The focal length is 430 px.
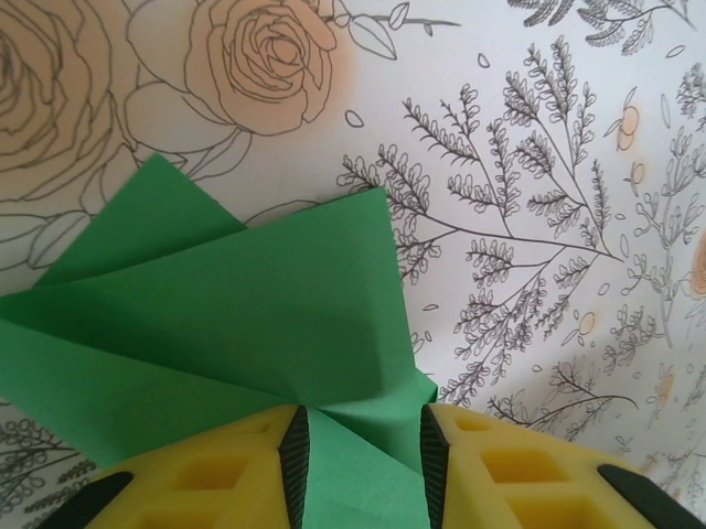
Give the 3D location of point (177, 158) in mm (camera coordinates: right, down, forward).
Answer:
(-30, -18, 72)

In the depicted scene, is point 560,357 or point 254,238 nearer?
point 254,238

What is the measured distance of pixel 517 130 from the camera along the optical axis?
0.111 m

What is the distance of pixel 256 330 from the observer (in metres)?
0.086

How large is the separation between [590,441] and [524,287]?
9.7 centimetres

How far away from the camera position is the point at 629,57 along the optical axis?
12.9 centimetres

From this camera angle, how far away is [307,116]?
0.081 metres

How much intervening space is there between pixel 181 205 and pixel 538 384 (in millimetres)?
129

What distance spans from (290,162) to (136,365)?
47mm

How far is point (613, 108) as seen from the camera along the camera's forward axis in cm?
13.1

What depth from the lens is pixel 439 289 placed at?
0.364ft

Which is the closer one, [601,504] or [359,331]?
[601,504]

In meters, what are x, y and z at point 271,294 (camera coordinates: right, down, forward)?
(-0.017, 0.006, 0.085)

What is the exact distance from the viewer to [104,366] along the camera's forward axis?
74 mm

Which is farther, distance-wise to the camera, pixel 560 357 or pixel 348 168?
pixel 560 357

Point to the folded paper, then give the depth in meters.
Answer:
(244,299), 0.083 meters

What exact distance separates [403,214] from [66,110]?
0.065 meters

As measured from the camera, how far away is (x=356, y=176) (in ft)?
0.296
